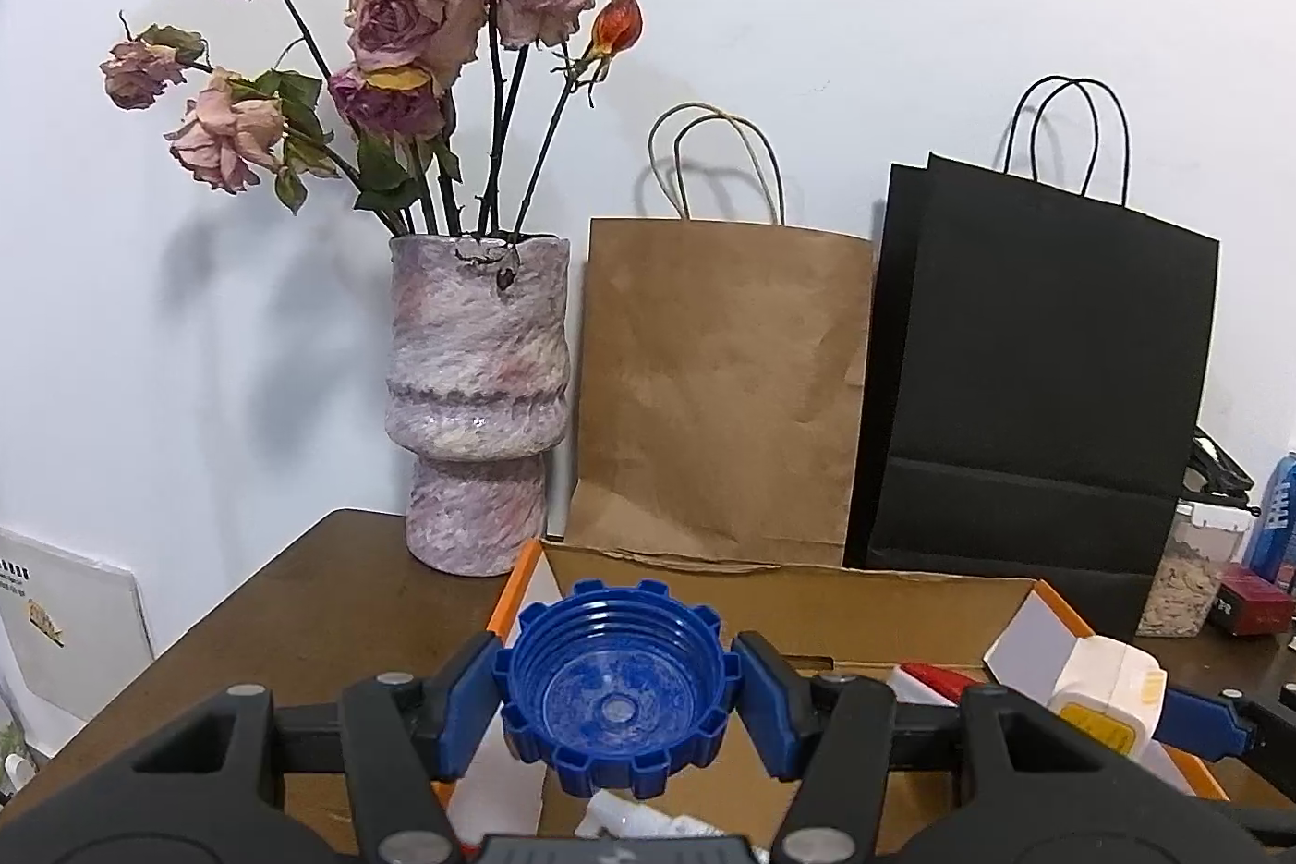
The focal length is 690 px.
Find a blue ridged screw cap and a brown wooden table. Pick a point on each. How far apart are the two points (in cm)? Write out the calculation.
Blue ridged screw cap: at (617, 687), depth ≈ 14.3 cm
Brown wooden table: at (320, 592), depth ≈ 44.6 cm
Offset across the image ≈ 21.1 cm
Depth offset = 44.6 - 14.3 = 30.3 cm
Total distance = √(offset across the image² + depth offset²) = √(21.1² + 30.3²) = 36.9 cm
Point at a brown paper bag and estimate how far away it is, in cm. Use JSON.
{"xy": [721, 389], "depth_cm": 46.5}
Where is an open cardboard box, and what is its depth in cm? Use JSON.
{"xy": [883, 602], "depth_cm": 39.5}
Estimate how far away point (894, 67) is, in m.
0.430
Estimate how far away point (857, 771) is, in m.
0.075
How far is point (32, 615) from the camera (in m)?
0.755
